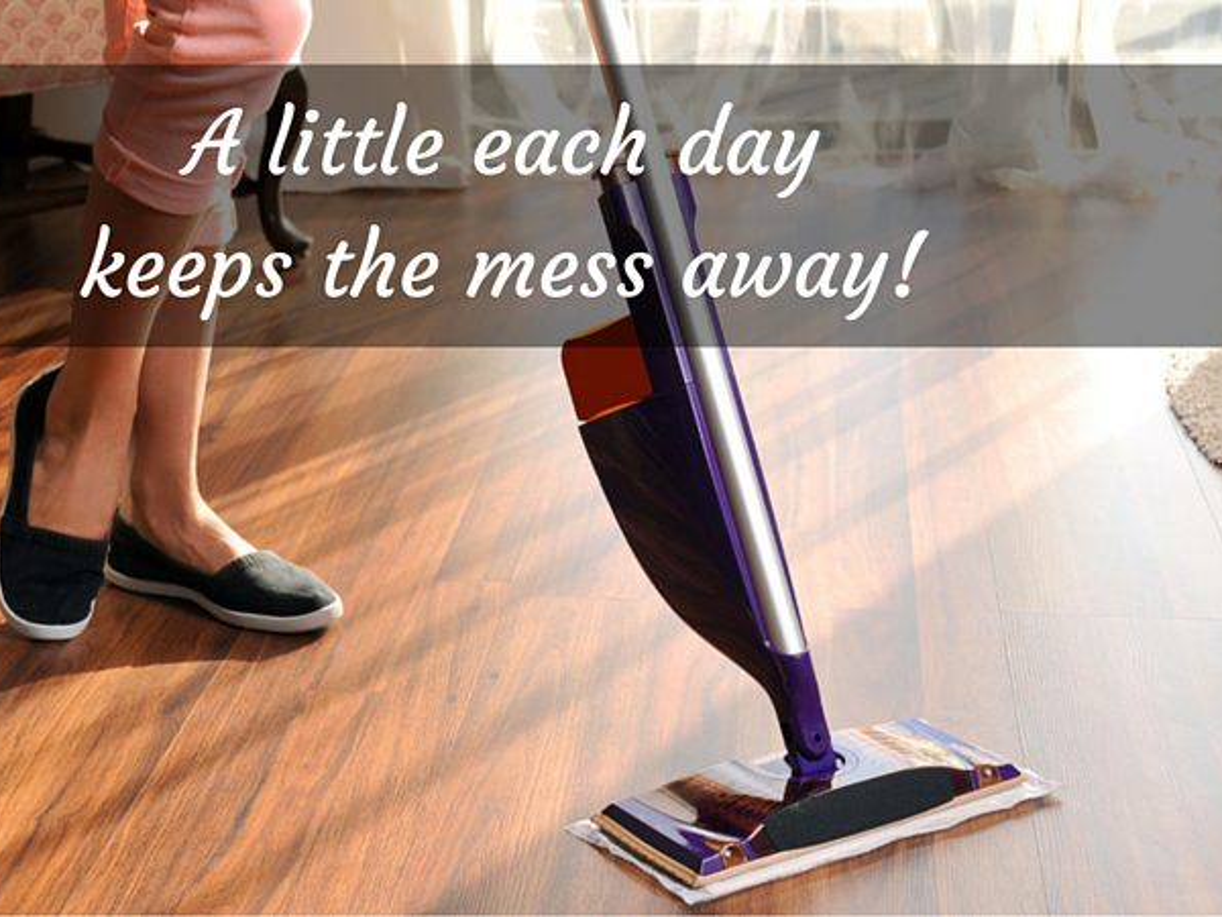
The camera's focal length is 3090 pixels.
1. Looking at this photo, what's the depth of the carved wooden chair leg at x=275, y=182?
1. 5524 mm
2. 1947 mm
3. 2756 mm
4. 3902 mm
4.
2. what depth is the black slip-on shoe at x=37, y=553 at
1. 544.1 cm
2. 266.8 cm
2.
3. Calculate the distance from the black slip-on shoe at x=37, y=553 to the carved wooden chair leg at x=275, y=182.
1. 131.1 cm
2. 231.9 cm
1.
